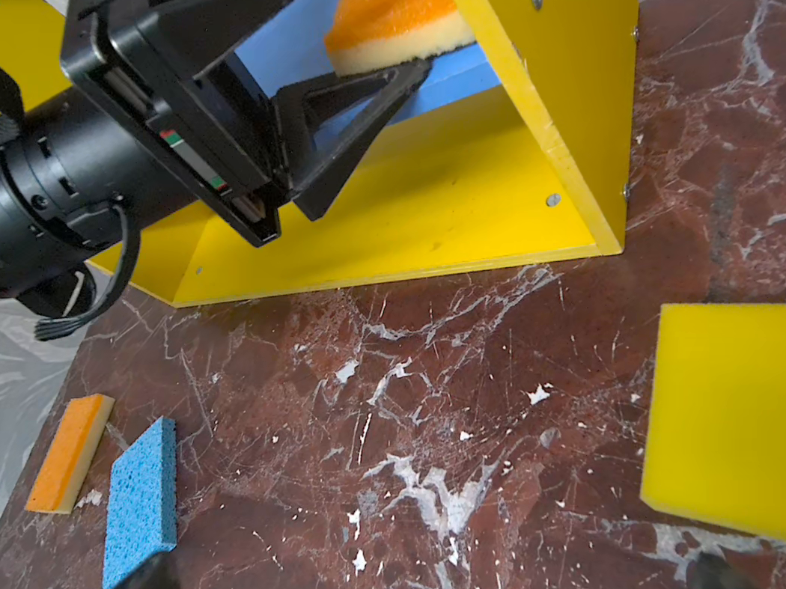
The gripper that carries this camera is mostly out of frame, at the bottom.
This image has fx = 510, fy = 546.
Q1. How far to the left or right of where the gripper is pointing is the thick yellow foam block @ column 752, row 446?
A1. right: 5.1 inches

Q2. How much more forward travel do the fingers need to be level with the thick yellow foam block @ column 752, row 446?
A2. ~3.4 inches

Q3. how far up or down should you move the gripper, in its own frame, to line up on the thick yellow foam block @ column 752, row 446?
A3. down: 2.1 inches

